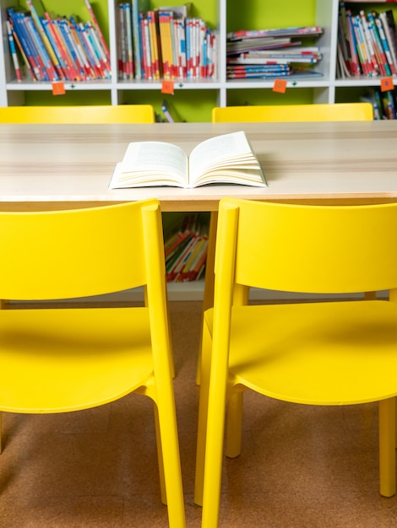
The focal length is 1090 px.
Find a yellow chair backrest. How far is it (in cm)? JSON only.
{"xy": [295, 113], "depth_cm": 313.5}
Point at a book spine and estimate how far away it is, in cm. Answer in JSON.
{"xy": [13, 51], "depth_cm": 375.0}
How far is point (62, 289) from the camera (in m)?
2.019
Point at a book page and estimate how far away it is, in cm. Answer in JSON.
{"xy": [151, 165], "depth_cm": 229.0}
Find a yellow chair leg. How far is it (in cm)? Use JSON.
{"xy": [203, 416], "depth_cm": 236.6}
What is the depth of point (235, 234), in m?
2.012
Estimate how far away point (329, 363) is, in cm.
221.7
